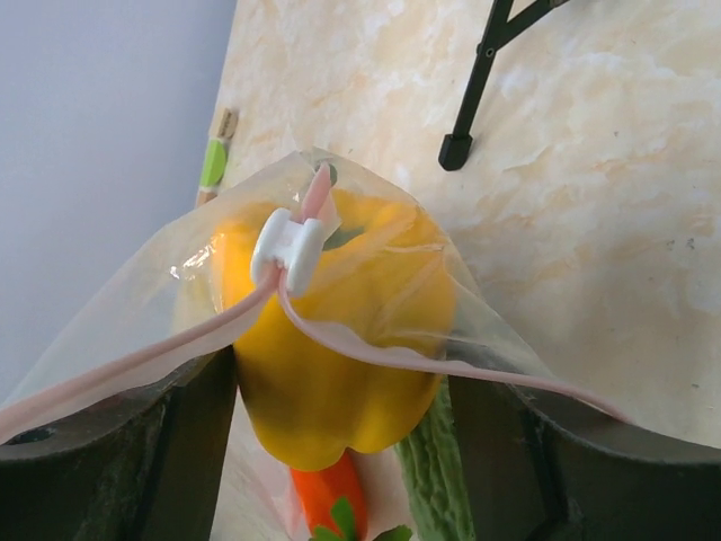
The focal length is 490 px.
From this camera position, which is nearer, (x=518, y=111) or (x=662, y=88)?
(x=662, y=88)

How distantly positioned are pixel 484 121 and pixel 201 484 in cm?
24.2

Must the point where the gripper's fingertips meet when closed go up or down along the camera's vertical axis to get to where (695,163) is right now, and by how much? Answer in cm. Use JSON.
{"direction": "up", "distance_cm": 6.4}

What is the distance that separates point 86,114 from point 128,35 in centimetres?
11.7

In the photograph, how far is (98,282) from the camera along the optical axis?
594 millimetres

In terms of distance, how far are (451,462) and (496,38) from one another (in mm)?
196

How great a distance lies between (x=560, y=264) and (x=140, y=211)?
547mm

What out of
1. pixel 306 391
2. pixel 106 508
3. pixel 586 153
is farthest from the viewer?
pixel 586 153

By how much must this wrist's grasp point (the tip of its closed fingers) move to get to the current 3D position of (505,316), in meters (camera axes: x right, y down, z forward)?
(0.078, 0.001, 0.097)

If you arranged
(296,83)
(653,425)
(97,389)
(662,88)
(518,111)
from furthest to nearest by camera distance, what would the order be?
(296,83)
(518,111)
(662,88)
(653,425)
(97,389)

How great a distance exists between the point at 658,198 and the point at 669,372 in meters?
0.071

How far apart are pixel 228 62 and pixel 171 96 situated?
92mm

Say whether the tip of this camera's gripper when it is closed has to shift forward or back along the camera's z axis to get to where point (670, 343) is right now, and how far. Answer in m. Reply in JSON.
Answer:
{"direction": "forward", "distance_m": 0.039}

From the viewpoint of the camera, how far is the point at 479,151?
10.95 inches

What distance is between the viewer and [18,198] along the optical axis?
21.19 inches

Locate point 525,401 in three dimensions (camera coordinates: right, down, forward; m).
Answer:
(0.031, 0.024, 0.090)

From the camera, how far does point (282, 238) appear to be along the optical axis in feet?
0.392

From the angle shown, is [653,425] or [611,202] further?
[611,202]

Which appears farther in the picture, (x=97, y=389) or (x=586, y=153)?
(x=586, y=153)

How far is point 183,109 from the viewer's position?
2.133 feet

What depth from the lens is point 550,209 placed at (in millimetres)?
237

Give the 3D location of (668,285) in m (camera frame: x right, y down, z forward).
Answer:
(0.122, 0.006, 0.192)

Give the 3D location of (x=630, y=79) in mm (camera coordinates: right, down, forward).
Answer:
(122, -86, 219)

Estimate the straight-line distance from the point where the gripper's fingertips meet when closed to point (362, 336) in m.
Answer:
0.028

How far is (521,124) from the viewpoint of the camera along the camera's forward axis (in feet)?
0.851

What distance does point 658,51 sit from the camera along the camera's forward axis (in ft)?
0.696

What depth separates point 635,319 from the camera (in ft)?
0.652
